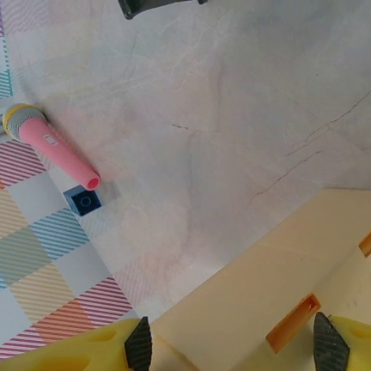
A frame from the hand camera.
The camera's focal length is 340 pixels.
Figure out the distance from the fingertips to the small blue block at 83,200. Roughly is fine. roughly 42 cm
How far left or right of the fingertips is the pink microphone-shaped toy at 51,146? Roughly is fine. Estimate: 22 cm to the left.
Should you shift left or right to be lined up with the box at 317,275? Right, that's it.
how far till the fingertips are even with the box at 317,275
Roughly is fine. 2 cm or so.
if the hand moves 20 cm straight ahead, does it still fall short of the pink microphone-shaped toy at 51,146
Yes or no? Yes.
